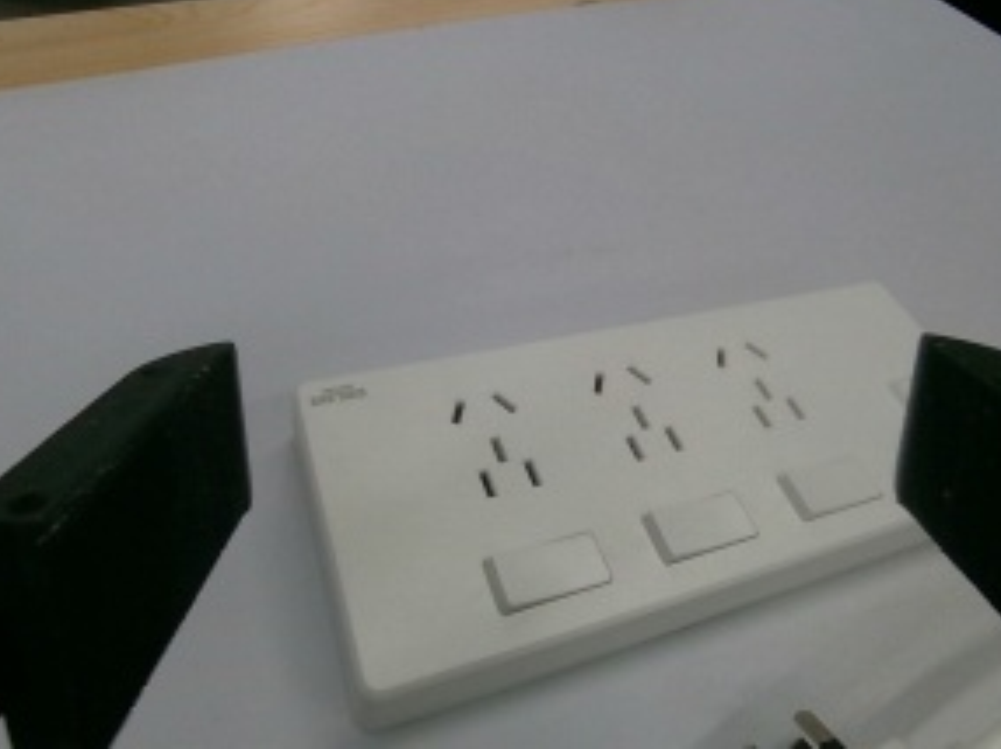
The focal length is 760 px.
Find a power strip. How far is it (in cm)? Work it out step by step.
Pixel: (582, 488)
Endpoints: (598, 334), (659, 632)
Size in the image = √((659 − 598)² + (632 − 334)²) = 304 px
Actual size ≈ 8.8 cm
Distance from the camera = focal length × actual size ÷ size in the image = 760 × 8.8 ÷ 304 = 22.0 cm
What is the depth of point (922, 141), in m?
0.404
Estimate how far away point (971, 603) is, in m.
0.223
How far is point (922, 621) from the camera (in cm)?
21.7
